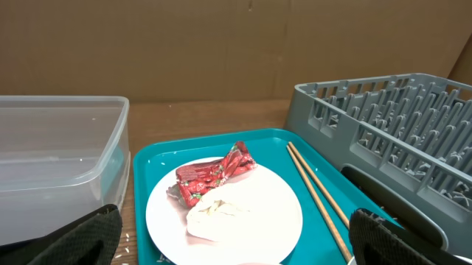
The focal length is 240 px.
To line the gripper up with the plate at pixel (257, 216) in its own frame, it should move 2.7 cm to the right and 15.5 cm down.
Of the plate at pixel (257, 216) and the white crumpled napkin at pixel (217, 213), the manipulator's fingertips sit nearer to the white crumpled napkin.
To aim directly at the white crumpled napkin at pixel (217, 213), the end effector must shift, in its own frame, down.
